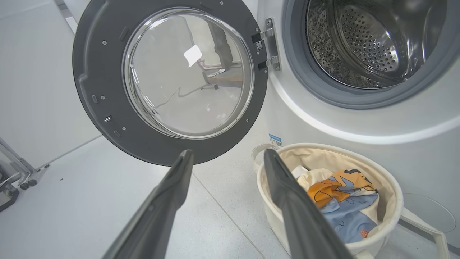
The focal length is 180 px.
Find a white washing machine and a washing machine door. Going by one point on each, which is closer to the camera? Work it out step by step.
White washing machine: at (359, 122), depth ≈ 42.3 cm
Washing machine door: at (108, 86), depth ≈ 35.9 cm
Compare the depths: 35.9 < 42.3
Answer: washing machine door
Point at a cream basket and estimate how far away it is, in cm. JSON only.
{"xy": [390, 201], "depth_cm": 33.6}
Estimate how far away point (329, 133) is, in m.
0.493
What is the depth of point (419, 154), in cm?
32.9
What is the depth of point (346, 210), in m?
0.355
